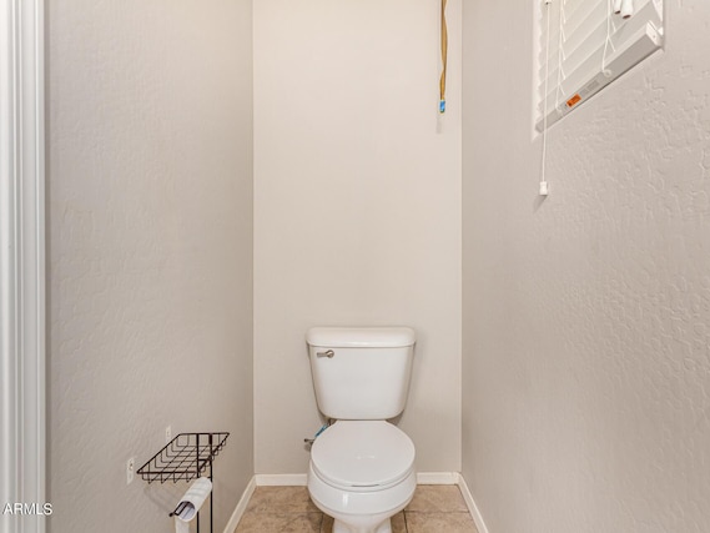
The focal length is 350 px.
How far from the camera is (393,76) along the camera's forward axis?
1625 millimetres

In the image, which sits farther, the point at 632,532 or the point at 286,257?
the point at 286,257

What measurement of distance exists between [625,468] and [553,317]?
34 centimetres

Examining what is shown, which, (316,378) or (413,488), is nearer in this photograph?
(413,488)

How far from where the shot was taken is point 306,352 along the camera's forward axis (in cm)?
164

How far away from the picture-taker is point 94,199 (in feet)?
2.34

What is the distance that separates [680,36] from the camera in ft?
1.73

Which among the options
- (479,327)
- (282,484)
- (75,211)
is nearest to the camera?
(75,211)

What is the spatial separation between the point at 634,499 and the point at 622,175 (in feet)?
1.93

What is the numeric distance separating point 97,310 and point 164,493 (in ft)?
1.79

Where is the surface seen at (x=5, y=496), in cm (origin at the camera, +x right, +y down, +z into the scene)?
(-52, 34, 54)

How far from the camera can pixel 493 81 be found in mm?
1262

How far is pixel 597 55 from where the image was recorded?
2.31ft

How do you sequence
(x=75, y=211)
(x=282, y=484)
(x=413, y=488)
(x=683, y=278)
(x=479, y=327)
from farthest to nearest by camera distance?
(x=282, y=484)
(x=479, y=327)
(x=413, y=488)
(x=75, y=211)
(x=683, y=278)

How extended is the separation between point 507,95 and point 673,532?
1161mm

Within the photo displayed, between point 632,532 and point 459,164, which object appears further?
point 459,164

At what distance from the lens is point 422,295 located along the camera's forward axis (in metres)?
1.64

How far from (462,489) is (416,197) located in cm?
135

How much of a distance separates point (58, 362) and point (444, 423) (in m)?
1.50

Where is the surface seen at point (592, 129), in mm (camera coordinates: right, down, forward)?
(505, -292, 732)

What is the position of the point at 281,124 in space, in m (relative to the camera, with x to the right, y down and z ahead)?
(-0.34, -0.66, 1.64)

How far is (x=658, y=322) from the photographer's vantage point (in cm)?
57

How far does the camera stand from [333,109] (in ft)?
5.35
